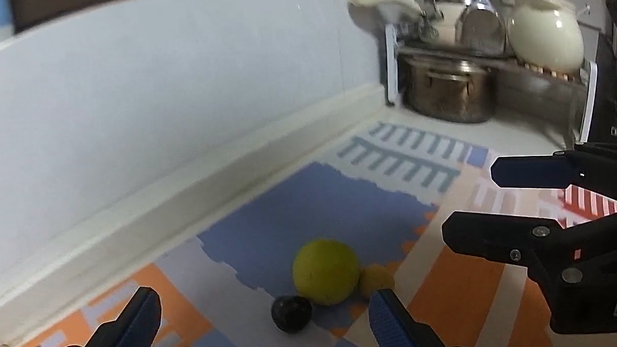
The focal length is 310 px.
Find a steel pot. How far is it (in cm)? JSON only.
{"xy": [448, 92], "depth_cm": 44.5}
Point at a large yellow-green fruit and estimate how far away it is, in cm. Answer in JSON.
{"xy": [325, 279], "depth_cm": 20.3}
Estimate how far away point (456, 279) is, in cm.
21.6
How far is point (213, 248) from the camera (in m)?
0.299
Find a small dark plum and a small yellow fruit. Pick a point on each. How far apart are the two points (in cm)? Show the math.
Small dark plum: pixel (291, 313), depth ≈ 20.3 cm
Small yellow fruit: pixel (375, 280), depth ≈ 20.9 cm
Difference in the image plane ≈ 6.4 cm
Depth difference = 20.9 − 20.3 = 0.6 cm
Distance = √(difference in the image plane² + depth difference²) = √(6.4² + 0.6²) = 6.4 cm
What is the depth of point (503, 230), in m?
0.089
